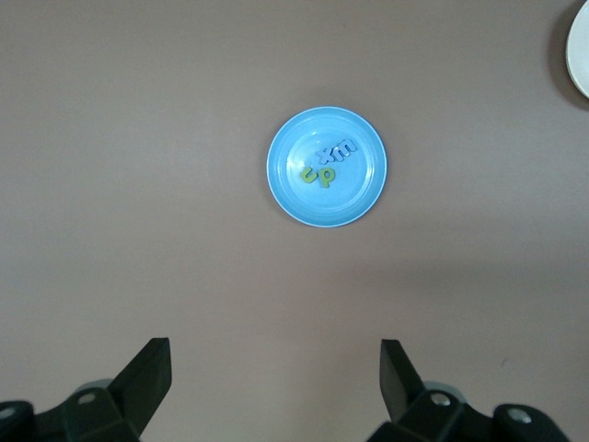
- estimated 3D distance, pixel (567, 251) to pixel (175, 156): 706 mm.
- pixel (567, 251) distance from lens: 615 mm.
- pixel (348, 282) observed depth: 639 mm.
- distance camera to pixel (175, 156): 628 mm.
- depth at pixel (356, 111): 606 mm.
